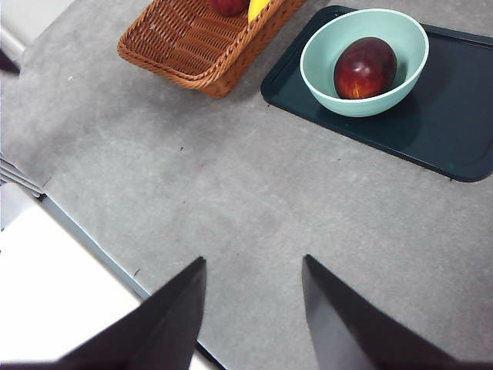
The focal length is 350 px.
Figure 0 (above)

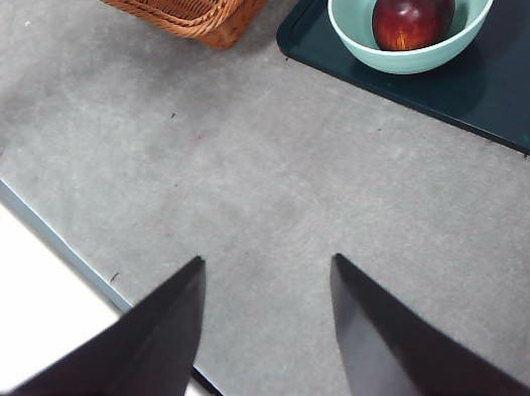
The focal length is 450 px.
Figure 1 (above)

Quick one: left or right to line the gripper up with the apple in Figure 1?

Right

